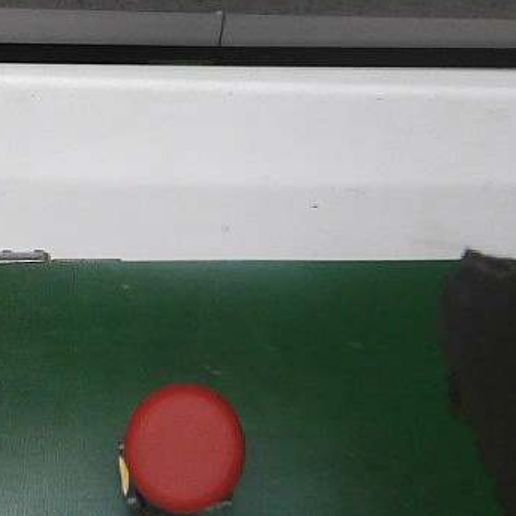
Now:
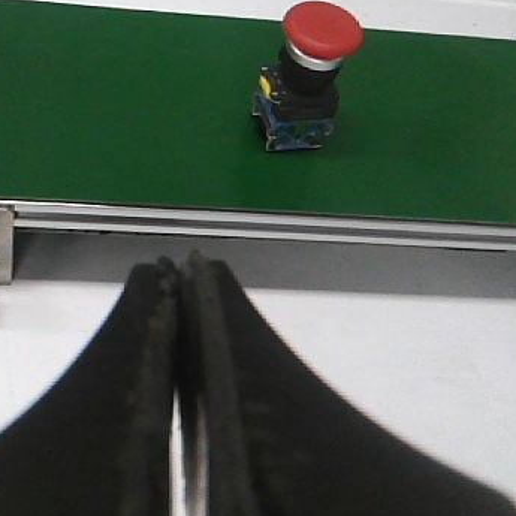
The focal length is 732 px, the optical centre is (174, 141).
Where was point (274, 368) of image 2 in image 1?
on the gripper
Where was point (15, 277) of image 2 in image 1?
out of view
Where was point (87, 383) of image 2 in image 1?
on the gripper
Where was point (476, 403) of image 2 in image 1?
out of view
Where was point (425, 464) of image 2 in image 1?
on the gripper
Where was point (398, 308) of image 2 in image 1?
out of view
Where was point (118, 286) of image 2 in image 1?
out of view
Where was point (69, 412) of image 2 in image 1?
on the gripper
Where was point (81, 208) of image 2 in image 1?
out of view
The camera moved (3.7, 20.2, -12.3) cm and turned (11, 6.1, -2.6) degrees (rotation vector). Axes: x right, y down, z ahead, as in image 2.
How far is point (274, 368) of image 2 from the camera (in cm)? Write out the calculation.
Match in image 1: it moves with the camera, so can't triangulate
Depth: about 8.4 cm
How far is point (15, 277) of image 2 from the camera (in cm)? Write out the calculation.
Match in image 1: out of view, so can't triangulate
Depth: about 39.5 cm
